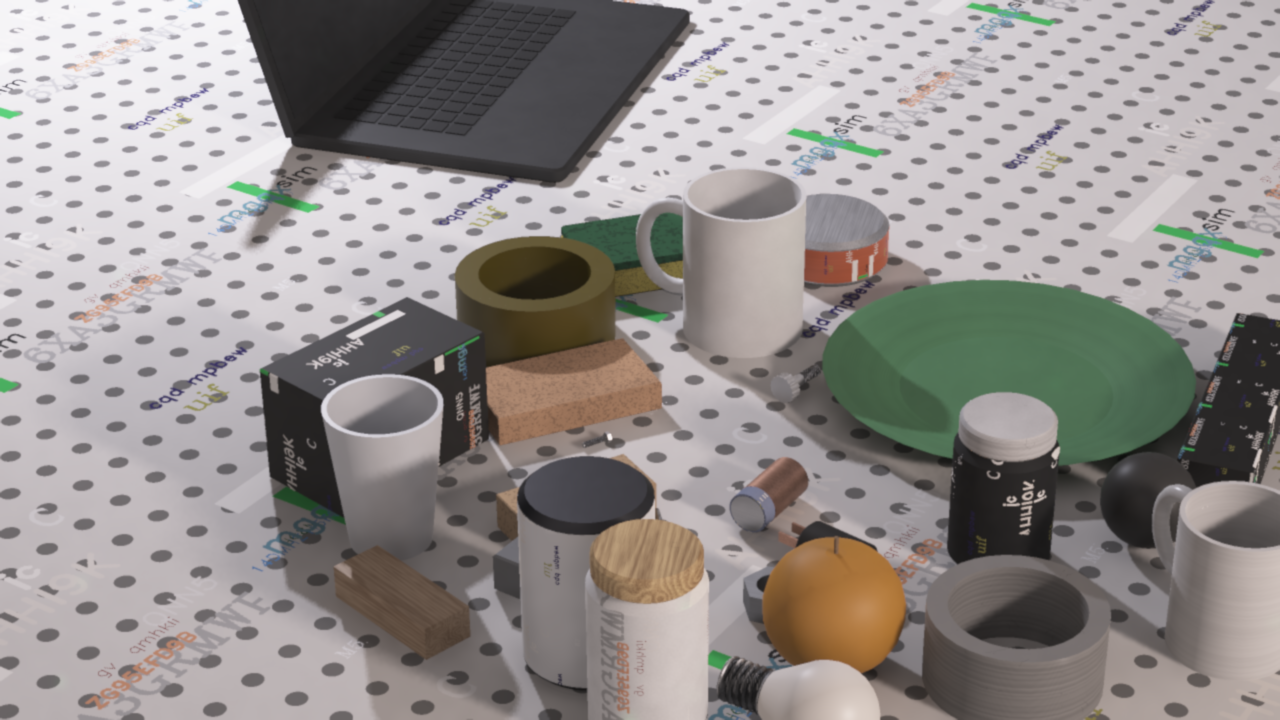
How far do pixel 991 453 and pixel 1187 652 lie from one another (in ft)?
0.50

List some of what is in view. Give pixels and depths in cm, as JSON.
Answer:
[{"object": "bolt", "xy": [791, 383], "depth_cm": 164.0}, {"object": "plate", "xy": [1011, 347], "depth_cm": 170.3}]

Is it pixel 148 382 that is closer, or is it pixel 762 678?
pixel 762 678

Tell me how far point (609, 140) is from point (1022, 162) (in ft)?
1.06

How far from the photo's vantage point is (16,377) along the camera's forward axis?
1.69 meters

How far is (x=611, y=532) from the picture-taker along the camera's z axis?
131.1 centimetres

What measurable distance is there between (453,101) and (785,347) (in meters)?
0.45

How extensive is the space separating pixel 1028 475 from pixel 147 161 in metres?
0.84

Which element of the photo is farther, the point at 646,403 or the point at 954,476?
the point at 646,403

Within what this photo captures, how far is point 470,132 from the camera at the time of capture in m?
1.99

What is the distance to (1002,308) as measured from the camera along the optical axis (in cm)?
173.3

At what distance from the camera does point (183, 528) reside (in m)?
1.53

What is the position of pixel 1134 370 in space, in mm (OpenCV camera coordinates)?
(324, 7, 1664)

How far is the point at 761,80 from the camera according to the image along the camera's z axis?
2.10 meters

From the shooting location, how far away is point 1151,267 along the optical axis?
1.81m

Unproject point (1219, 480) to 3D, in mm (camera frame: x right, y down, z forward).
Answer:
(346, 72, 1518)

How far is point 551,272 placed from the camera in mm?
1748

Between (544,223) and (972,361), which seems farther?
(544,223)
